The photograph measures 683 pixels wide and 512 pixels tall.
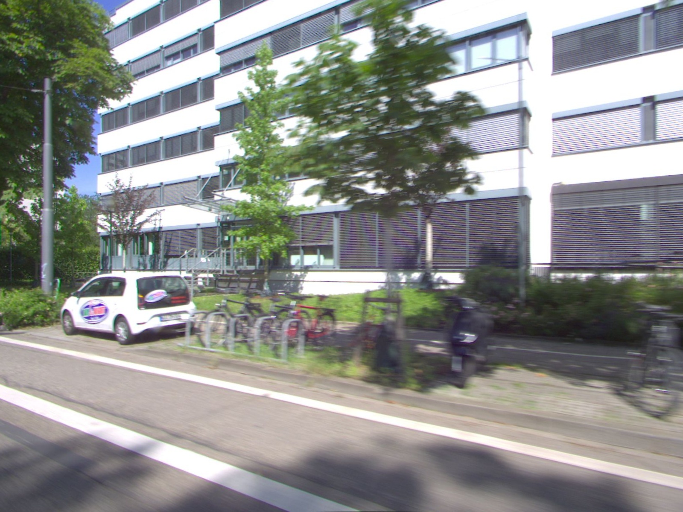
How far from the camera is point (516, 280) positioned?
9970mm

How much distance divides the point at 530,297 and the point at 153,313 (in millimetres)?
8732

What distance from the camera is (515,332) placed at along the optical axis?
9063 millimetres

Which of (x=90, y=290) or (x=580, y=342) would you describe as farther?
(x=90, y=290)

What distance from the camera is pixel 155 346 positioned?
27.1 ft

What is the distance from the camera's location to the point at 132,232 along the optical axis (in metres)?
27.9

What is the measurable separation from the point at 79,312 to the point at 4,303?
333 centimetres

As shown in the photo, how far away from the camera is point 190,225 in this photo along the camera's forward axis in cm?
2844

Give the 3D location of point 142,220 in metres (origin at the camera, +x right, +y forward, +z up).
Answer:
(-12.83, 28.05, 2.18)

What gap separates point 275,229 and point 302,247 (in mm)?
2754

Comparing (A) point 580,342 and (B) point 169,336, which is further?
(B) point 169,336

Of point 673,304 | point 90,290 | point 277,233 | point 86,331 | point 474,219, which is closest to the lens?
point 673,304

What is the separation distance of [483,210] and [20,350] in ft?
46.4

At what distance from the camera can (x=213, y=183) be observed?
2749cm

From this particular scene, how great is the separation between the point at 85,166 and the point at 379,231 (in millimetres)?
12719

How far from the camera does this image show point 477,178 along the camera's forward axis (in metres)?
15.8

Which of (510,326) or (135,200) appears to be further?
(135,200)

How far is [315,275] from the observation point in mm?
20269

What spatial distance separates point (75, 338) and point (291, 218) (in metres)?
12.7

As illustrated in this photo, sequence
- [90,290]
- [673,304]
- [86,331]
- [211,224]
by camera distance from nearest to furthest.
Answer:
[673,304] < [90,290] < [86,331] < [211,224]

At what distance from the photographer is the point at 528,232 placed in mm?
16325

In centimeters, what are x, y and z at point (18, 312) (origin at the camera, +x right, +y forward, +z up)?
(-894, 1221, -152)

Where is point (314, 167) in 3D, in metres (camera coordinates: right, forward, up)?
(-0.43, 7.01, 1.41)
